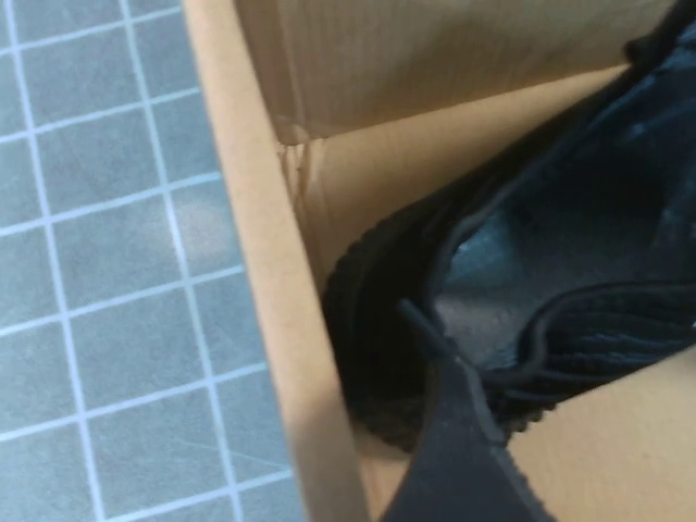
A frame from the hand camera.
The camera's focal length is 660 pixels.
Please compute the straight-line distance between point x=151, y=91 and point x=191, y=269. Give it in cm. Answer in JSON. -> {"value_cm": 8.3}
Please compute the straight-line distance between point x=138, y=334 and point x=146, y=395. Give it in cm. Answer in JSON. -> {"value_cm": 2.4}
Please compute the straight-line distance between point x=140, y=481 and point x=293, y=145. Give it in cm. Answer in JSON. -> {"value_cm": 14.3}
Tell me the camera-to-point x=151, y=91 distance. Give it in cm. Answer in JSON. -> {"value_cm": 29.0}
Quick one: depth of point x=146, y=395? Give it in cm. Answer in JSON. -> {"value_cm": 25.7}
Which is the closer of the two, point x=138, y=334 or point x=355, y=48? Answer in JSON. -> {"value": "point x=355, y=48"}
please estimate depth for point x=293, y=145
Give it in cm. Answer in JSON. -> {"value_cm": 27.0}
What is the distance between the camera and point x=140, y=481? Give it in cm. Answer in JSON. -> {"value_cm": 24.9}
